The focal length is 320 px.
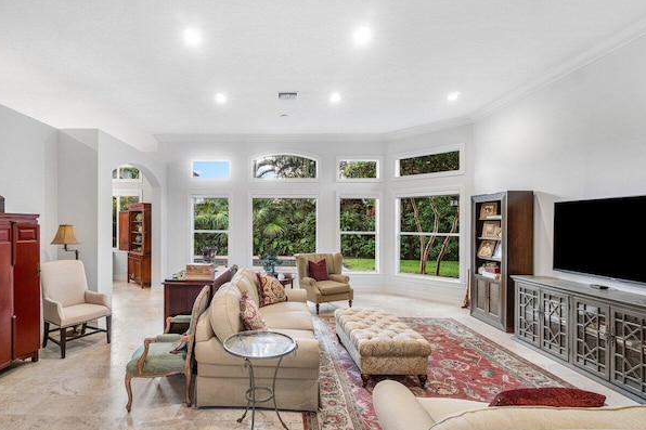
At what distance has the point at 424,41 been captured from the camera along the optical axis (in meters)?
3.39

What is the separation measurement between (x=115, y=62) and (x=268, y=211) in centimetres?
395

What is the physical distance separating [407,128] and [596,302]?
4.35m

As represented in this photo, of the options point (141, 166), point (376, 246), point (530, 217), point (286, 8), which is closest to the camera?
point (286, 8)

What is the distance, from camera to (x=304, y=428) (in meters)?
2.34

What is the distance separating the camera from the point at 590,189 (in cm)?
367

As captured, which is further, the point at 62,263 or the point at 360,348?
the point at 62,263

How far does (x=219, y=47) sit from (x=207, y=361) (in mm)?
3100

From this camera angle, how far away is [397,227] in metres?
6.82

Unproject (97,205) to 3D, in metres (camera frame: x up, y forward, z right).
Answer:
(0.14, 4.48, -3.18)

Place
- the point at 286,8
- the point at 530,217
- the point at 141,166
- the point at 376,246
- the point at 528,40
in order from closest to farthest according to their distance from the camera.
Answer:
the point at 286,8 → the point at 528,40 → the point at 530,217 → the point at 141,166 → the point at 376,246

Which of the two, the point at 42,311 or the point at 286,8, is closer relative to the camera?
the point at 286,8

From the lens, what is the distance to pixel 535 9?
289 cm

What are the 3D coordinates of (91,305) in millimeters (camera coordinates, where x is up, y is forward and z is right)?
(-1142, 3983, -2902)

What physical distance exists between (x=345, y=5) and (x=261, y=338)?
284cm

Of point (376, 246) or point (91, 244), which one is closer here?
point (91, 244)

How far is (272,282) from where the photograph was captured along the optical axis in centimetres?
417

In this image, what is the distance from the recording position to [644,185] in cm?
312

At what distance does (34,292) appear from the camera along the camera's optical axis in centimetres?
345

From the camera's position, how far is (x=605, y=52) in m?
3.50

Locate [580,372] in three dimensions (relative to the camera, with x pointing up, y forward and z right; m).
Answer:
(-1.58, 3.25, 2.58)

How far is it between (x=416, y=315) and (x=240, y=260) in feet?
12.3

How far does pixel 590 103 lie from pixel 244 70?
404 cm
